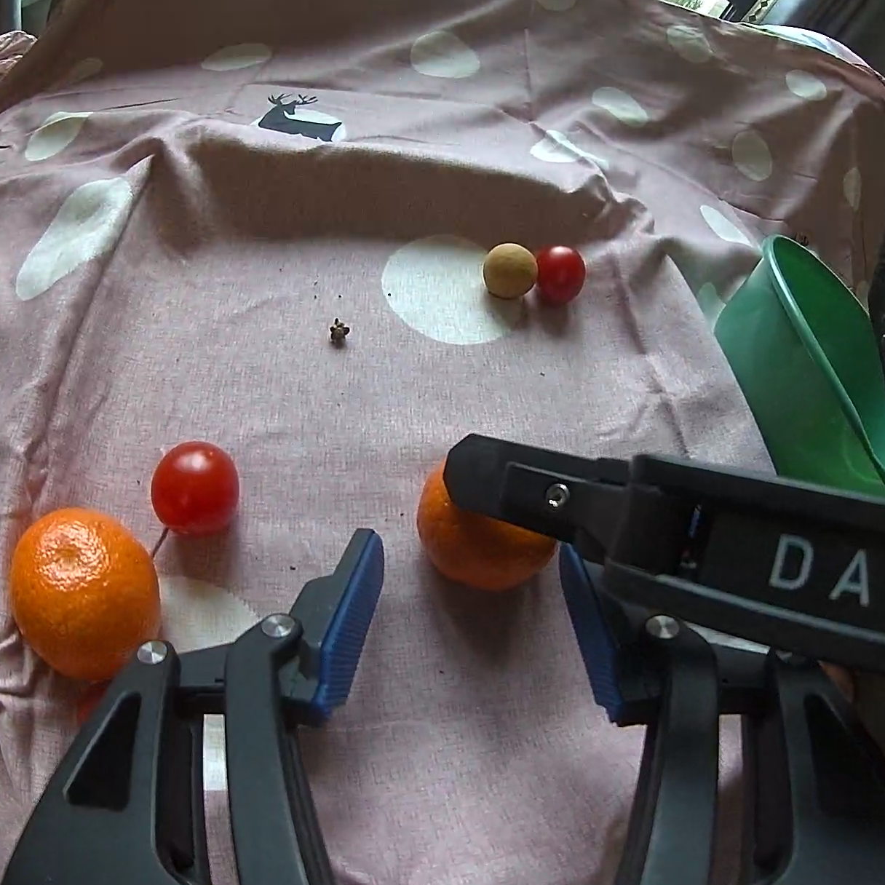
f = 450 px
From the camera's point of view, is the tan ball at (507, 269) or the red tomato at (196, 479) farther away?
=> tan ball
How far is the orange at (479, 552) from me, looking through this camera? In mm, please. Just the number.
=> 112
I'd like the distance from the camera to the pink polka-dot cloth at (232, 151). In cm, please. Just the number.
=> 15.4
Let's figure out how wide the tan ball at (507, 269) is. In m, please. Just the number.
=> 0.025
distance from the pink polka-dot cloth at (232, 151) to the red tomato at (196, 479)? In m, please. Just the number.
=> 0.156
